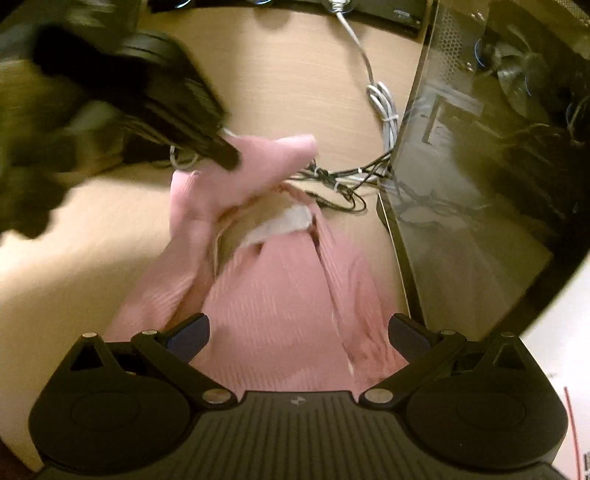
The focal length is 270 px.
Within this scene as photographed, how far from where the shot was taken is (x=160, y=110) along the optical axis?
13.0cm

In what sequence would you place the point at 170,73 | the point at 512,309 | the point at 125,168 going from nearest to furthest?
the point at 170,73
the point at 512,309
the point at 125,168

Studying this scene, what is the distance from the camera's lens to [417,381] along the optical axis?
0.06m

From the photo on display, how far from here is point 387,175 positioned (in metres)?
0.44

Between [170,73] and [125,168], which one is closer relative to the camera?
[170,73]

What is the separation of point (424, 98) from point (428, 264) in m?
0.25

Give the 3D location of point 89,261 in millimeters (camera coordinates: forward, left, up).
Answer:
(254, 252, -17)

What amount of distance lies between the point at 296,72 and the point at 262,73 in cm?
6.0

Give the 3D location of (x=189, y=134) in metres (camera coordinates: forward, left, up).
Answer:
(0.156, 0.072, 0.072)

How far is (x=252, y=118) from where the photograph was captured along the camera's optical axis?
46.4 cm

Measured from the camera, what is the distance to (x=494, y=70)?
0.18 m

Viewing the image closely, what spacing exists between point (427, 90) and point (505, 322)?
34.2cm

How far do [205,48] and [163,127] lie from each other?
14.83 inches

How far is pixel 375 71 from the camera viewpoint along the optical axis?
39.4cm

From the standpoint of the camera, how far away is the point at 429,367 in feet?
0.22

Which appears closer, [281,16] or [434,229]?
[434,229]

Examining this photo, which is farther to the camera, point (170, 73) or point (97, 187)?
point (97, 187)

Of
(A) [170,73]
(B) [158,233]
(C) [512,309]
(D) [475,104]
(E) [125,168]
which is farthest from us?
(E) [125,168]

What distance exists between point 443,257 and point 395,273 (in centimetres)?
10.2

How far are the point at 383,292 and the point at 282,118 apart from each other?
35.2cm

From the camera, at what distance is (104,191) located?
1.199ft

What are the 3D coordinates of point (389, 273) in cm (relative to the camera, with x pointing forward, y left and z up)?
(33.7, -11.2, -3.3)

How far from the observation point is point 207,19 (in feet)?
1.12
